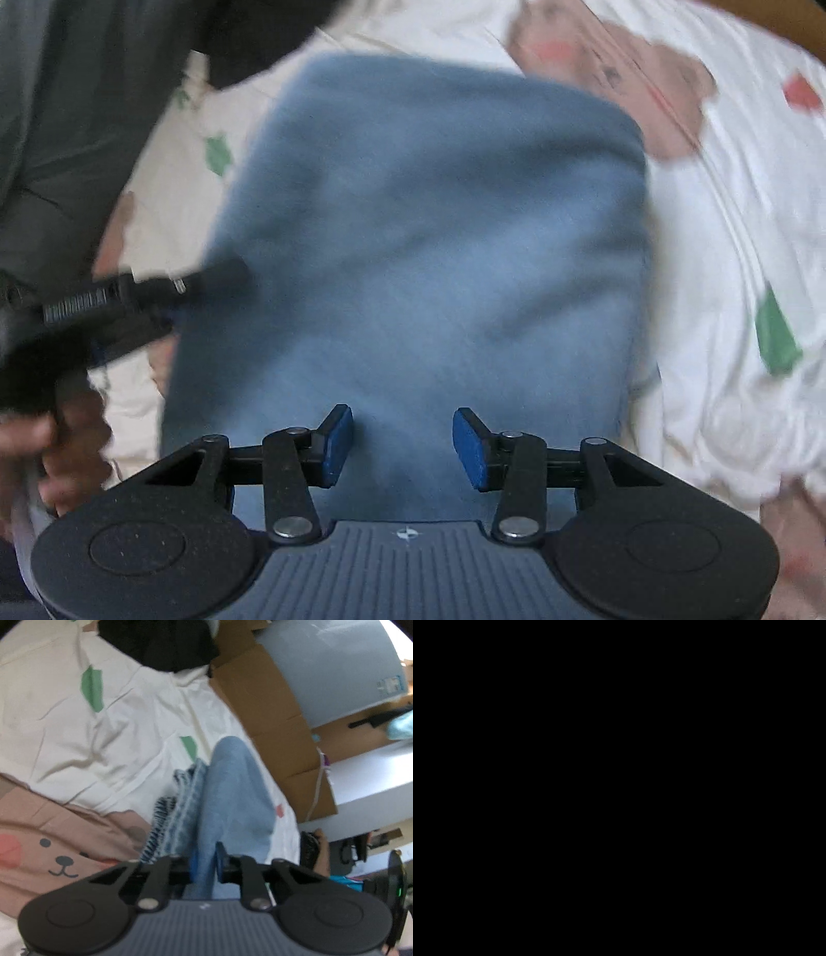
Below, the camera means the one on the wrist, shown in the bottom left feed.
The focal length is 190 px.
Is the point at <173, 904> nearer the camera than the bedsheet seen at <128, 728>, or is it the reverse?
the point at <173, 904>
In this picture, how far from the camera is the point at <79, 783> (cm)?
16.7 cm
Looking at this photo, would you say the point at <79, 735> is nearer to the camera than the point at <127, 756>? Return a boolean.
true
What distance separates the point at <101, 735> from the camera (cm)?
19.1 cm
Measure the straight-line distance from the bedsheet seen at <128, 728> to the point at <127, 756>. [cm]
4.2 cm
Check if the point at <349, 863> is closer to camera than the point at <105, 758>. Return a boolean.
false
